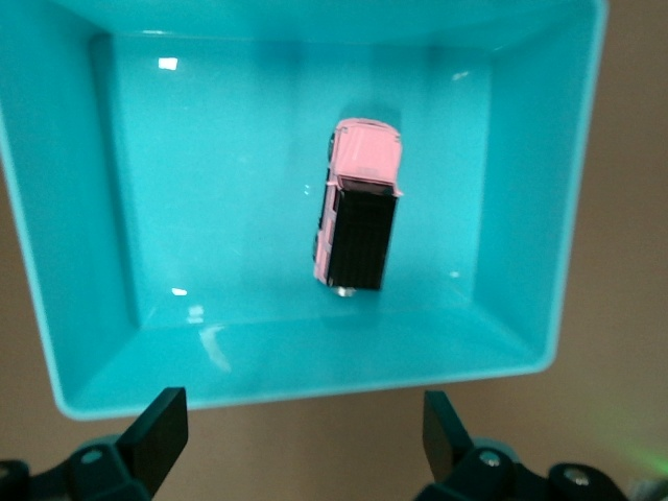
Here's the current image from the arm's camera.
The segment joining the jeep at (357, 219) and the spot at (570, 256) has a length of 21 centimeters.
The jeep at (357, 219) is at a depth of 27 centimeters.
The spot at (476, 191) appears at a camera distance of 33 centimeters.
The distance from the camera to the bin at (313, 377) comes out to 27 centimeters.
The camera sees the spot at (406, 340) at a depth of 31 centimeters.
In this image, the depth of the spot at (497, 157) is roughly 31 centimeters.
From where the picture was taken, the spot at (530, 207) is about 29 centimeters away.
The scene depth at the spot at (76, 183) is 24 centimeters.
